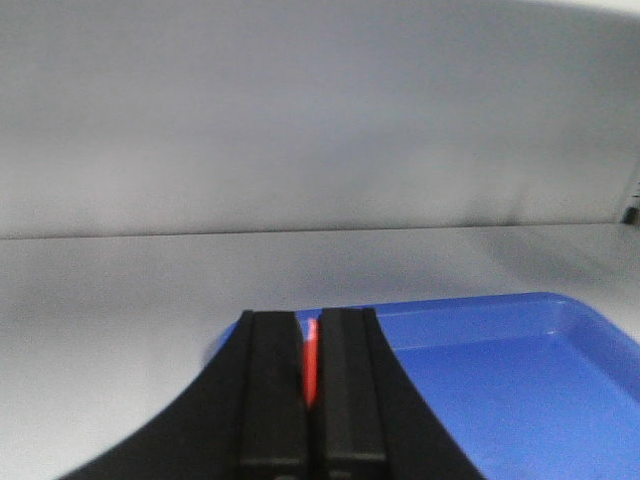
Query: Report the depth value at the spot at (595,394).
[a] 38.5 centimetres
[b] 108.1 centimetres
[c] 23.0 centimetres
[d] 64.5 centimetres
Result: [a] 38.5 centimetres
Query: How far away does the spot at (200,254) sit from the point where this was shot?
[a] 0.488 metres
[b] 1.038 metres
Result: [a] 0.488 metres
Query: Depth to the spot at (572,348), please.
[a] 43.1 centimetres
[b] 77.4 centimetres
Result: [a] 43.1 centimetres
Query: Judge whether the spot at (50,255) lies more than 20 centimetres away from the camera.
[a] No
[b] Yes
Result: [b] Yes
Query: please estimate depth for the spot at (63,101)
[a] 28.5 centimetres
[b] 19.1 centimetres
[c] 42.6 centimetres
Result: [c] 42.6 centimetres
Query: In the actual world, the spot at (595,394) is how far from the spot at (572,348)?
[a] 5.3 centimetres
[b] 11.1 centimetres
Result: [a] 5.3 centimetres
